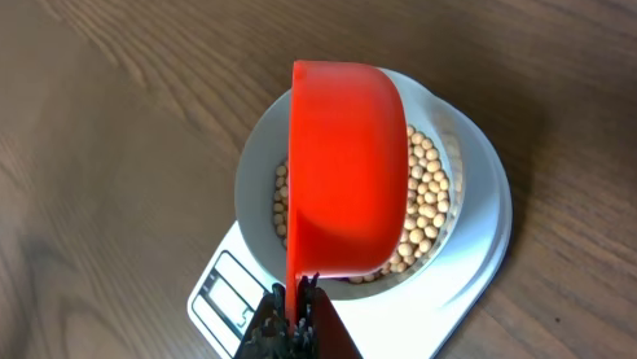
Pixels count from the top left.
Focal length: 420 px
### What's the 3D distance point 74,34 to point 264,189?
roughly 40.8 cm

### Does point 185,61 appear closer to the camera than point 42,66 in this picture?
yes

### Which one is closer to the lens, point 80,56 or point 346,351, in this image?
point 346,351

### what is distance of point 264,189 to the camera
roughly 24.8 cm

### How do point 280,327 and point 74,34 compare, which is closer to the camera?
point 280,327

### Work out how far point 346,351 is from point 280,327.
roughly 1.4 cm

